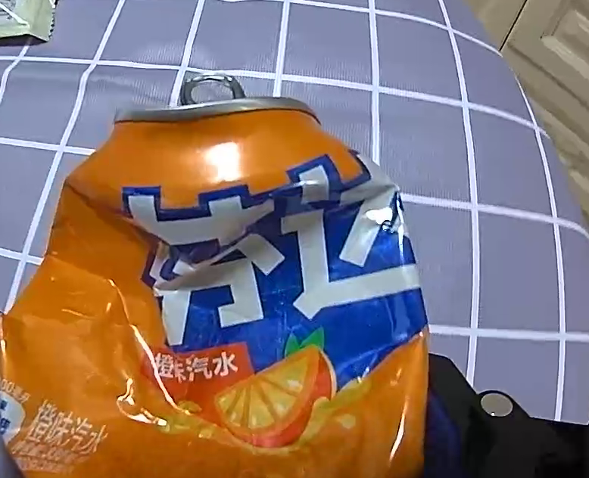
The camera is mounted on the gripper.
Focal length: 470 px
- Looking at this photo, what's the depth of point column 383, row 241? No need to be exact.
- Roughly 0.09 m from the viewpoint.
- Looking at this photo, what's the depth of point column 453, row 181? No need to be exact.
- Roughly 0.14 m from the viewpoint.
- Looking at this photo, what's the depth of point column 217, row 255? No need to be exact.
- Roughly 0.10 m from the viewpoint.
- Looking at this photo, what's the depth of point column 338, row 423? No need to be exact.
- Roughly 0.08 m from the viewpoint.
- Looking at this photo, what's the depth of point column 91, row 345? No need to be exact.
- Roughly 0.09 m from the viewpoint.
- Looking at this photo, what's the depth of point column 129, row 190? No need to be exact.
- Roughly 0.09 m from the viewpoint.
